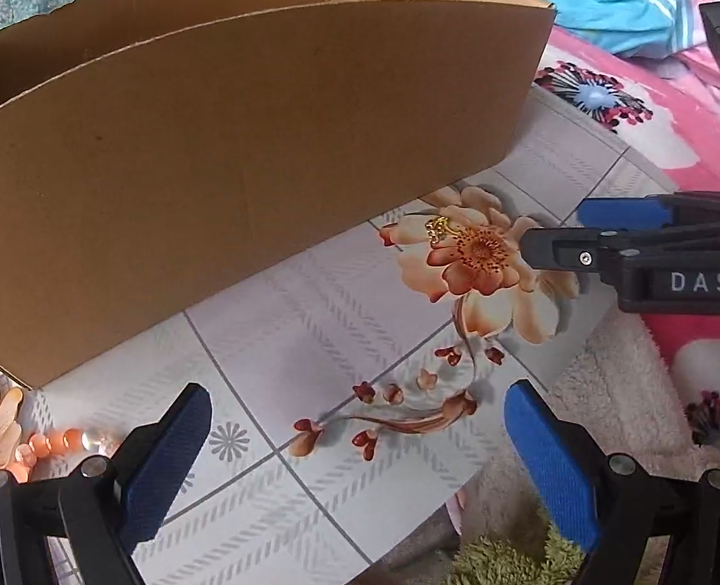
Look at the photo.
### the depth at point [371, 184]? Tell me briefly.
Maybe 17.2 cm.

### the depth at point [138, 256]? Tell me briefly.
Maybe 11.8 cm.

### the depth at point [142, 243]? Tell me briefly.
Maybe 11.5 cm.

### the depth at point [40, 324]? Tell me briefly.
Maybe 10.5 cm.

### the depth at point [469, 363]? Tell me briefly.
Maybe 15.5 cm.

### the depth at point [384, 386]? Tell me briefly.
Maybe 14.7 cm.

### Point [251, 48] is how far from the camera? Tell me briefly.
Depth: 8.6 cm.

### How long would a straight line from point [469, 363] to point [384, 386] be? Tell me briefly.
I get 3.7 cm.

